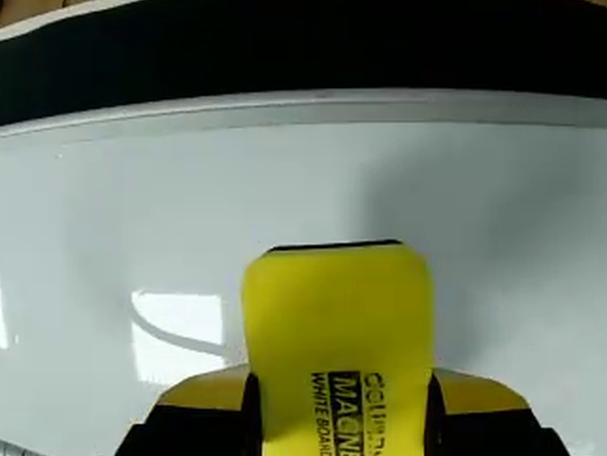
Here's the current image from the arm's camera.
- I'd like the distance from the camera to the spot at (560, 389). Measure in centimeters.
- 17.6 centimeters
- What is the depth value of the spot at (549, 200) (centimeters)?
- 17.3 centimeters
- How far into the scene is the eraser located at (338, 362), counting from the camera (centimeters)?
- 9.4 centimeters
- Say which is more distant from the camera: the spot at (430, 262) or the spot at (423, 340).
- the spot at (430, 262)
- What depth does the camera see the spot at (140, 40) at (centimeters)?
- 19.6 centimeters
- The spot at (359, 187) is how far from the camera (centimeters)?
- 18.3 centimeters
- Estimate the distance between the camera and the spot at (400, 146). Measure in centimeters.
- 18.1 centimeters
